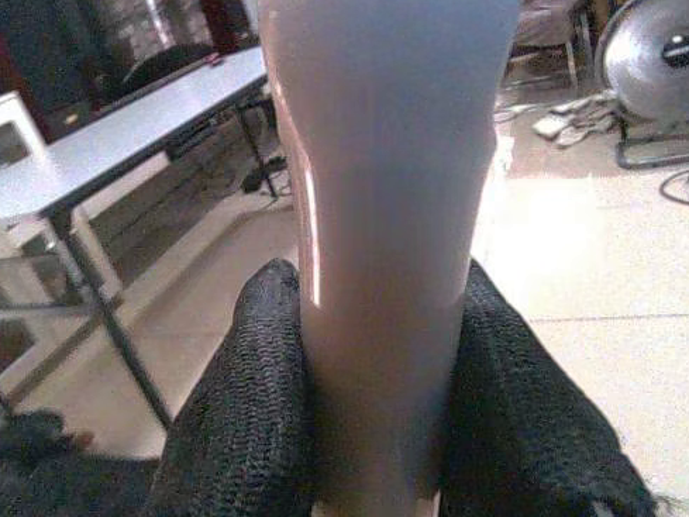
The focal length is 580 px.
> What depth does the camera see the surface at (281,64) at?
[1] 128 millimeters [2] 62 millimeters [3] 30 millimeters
2
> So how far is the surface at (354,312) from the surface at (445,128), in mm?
22 millimeters.
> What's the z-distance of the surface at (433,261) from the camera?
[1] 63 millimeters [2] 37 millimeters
1
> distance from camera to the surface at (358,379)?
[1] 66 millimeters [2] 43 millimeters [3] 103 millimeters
1
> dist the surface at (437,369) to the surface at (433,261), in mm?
14 millimeters.
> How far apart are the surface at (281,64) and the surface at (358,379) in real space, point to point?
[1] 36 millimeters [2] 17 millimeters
1
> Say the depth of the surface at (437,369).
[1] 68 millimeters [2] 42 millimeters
1
